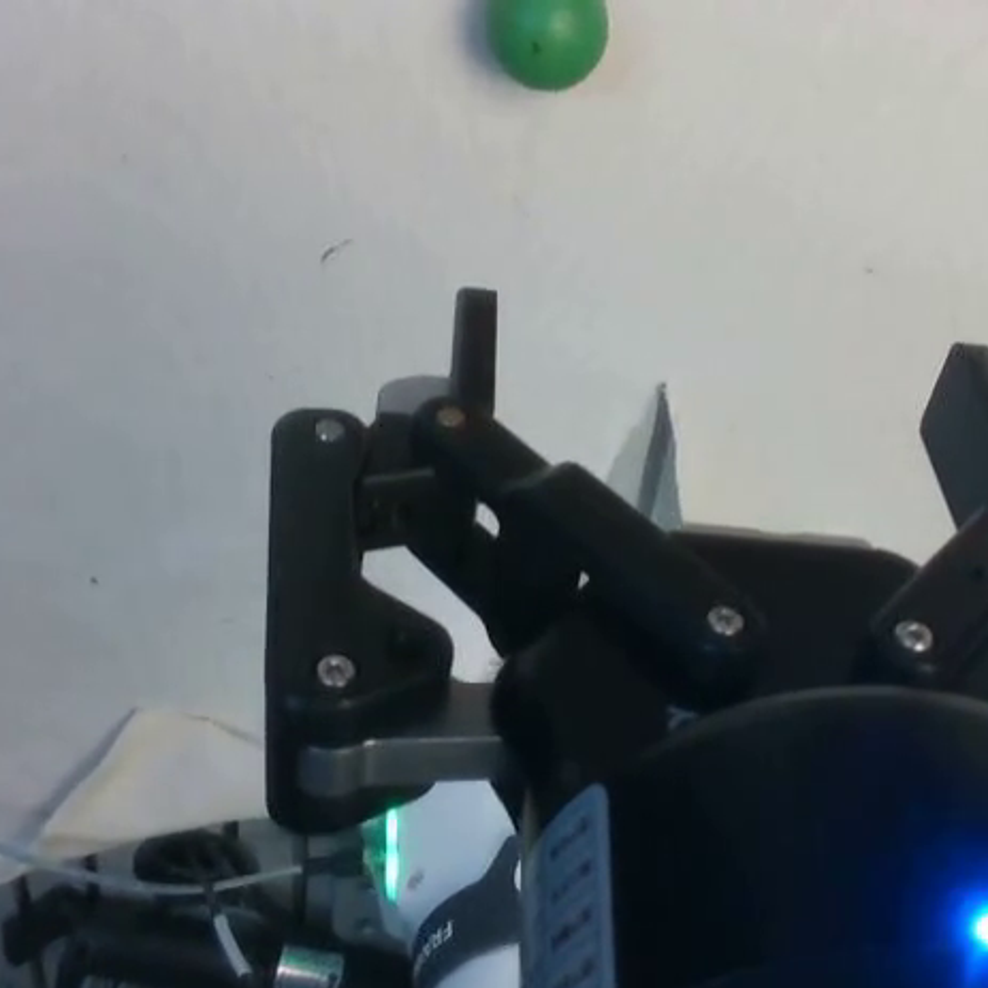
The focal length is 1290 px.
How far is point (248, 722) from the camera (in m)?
0.697
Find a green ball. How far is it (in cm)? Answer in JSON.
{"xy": [547, 37], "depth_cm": 44.8}
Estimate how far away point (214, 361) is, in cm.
56.0
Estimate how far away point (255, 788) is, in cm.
71.8
